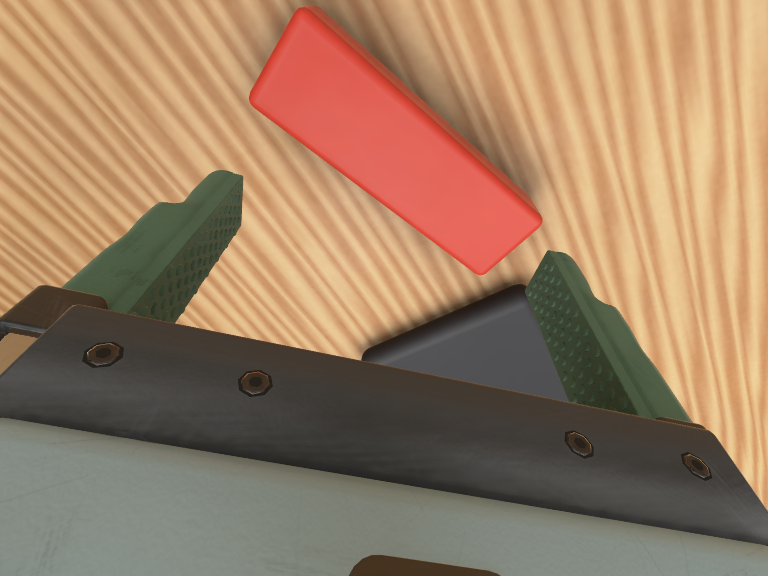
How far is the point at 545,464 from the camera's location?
0.197 feet

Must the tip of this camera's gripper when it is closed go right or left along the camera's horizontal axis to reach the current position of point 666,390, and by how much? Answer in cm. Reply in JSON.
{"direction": "right", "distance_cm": 6.5}

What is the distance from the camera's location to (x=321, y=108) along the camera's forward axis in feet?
0.63

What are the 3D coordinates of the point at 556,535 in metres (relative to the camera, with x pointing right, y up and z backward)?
(0.021, -0.031, -0.051)

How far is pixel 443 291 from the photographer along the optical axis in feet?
0.98

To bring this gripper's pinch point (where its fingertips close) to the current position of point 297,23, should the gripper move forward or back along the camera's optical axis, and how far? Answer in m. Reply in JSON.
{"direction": "forward", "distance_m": 0.022}

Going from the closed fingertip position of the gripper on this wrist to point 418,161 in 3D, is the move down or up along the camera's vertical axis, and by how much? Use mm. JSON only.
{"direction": "up", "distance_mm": 45}

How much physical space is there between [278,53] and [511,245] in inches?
5.97

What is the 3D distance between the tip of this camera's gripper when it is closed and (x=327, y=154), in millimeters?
79

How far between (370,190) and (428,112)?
0.05m

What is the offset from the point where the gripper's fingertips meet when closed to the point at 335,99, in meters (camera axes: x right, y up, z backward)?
(-0.026, 0.068, -0.039)

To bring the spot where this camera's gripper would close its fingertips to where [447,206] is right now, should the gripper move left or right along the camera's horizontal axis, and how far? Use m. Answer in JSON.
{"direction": "right", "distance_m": 0.030}

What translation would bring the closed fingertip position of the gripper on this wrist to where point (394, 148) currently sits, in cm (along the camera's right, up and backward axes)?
(0.1, 5.0, -5.2)

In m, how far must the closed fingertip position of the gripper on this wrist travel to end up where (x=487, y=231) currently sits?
0.10

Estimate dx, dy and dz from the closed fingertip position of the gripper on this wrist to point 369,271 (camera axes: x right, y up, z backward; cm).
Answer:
(-1.4, -0.7, -13.7)

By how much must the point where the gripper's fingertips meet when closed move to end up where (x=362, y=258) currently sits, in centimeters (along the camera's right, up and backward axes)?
(-1.9, 0.2, -13.1)

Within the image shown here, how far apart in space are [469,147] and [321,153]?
7.7 centimetres

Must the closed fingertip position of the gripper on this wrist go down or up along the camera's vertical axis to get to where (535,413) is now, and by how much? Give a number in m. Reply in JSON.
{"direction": "down", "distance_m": 0.039}

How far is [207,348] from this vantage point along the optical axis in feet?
0.20

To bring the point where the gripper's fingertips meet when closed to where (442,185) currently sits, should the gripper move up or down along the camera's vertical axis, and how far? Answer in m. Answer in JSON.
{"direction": "up", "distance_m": 0.034}
